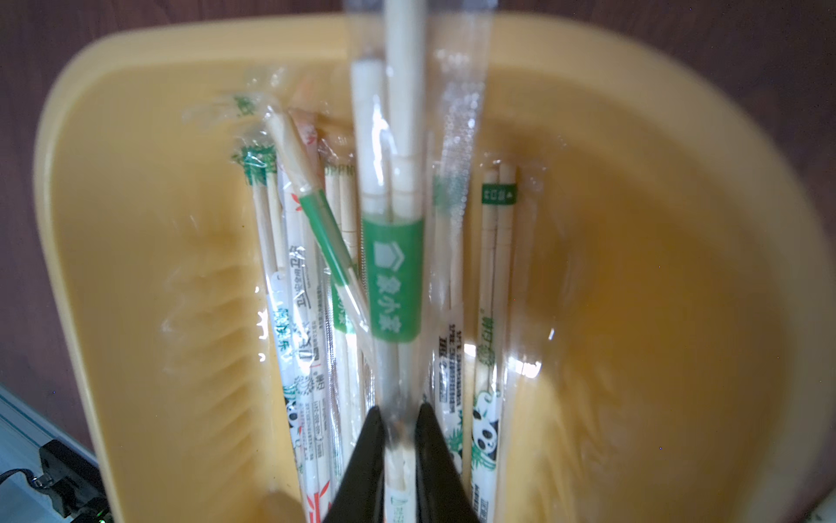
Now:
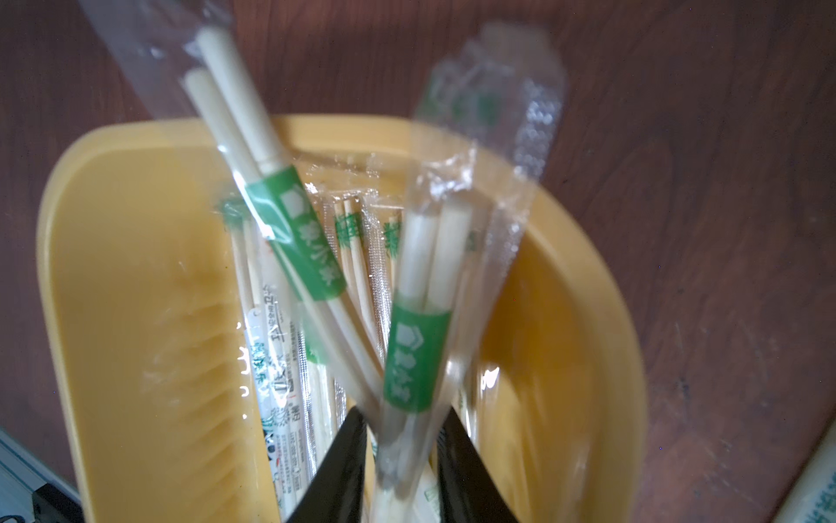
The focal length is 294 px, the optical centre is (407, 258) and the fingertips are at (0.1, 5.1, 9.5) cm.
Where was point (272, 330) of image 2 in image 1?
[298, 295]
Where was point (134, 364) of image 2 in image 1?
[144, 327]
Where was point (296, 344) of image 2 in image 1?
[323, 312]
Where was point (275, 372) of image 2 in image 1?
[301, 340]
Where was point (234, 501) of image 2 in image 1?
[250, 465]
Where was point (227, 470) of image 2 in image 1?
[243, 435]
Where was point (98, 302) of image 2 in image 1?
[105, 260]
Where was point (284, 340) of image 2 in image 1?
[310, 307]
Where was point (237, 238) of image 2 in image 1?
[260, 193]
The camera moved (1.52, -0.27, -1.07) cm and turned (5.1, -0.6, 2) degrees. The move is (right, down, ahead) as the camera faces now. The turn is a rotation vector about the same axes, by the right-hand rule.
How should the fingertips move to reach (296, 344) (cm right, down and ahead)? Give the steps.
In image 1: (323, 312)
Lens distortion: small
Corrected for the turn = (323, 312) rotated by (-5.1, 0.6, -2) degrees = (327, 342)
Parallax in x = 327 - 296 = 31 px
Pixels from centre = 327 - 407 = -80 px
Depth = (focal length * move right - pixels from centre * move ahead) / parallax = (294 * 1.52 - (-80) * (-1.07)) / 31 = (446.88 - 85.6) / 31 = 361.28 / 31 = 11.7 cm
Right of the camera: about -4.4 cm
Down from the camera: about 3.2 cm
From the fingertips = (right, down, depth) - fingertips = (-4.4, 3.2, 11.7) - (0.1, 5.1, 9.5) = (-4.5, -1.9, 2.2) cm
Is that point where the fingertips would close? no
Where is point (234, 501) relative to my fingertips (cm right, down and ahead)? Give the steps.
In image 1: (250, 465)
Lens distortion: small
Corrected for the turn = (250, 465) rotated by (-5.1, 0.6, -2) degrees = (251, 511)
Parallax in x = 251 - 234 = 17 px
Pixels from centre = 251 - 407 = -156 px
Depth = (focal length * move right - pixels from centre * move ahead) / parallax = (294 * 1.52 - (-156) * (-1.07)) / 17 = (446.88 - 166.92) / 17 = 279.96 / 17 = 16.5 cm
Right of the camera: about -9.7 cm
Down from the camera: about 12.8 cm
From the fingertips = (right, down, depth) - fingertips = (-9.7, 12.8, 16.5) - (0.1, 5.1, 9.5) = (-9.8, 7.7, 7.0) cm
Is that point where the fingertips would close? no
